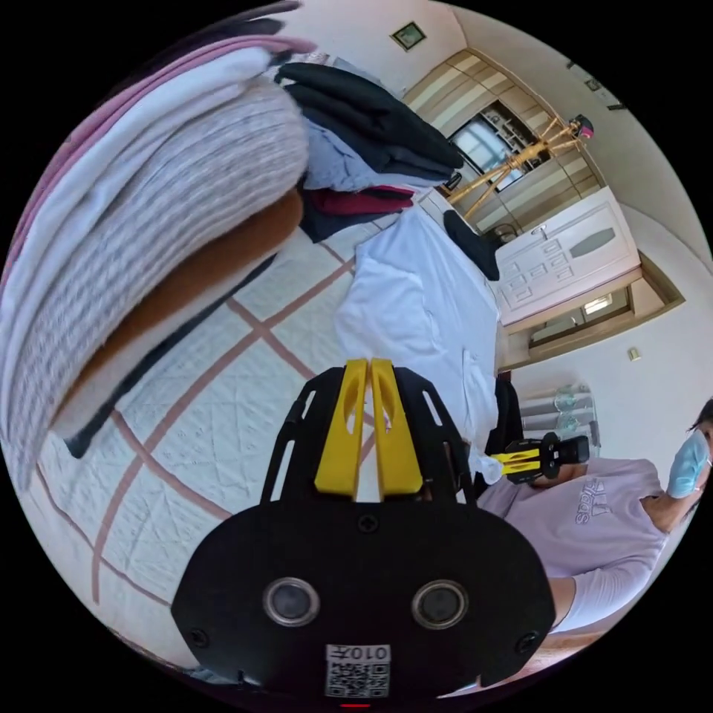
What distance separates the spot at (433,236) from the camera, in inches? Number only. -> 23.4
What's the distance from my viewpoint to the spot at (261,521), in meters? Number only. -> 0.045
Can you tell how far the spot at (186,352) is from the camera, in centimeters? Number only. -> 19.0
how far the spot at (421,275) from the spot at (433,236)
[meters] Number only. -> 0.262
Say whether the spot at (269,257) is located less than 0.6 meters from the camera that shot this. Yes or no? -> yes
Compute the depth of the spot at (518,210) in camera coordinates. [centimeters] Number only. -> 217.1
